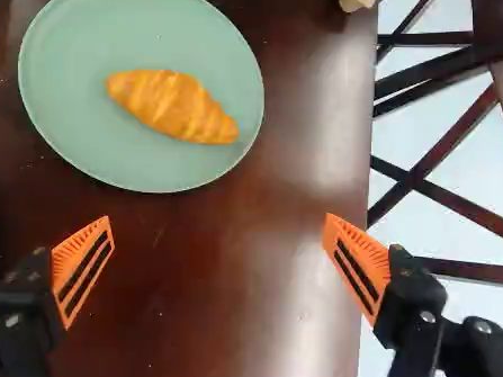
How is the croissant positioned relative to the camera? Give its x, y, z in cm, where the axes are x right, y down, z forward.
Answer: (-4.2, -6.3, 26.3)
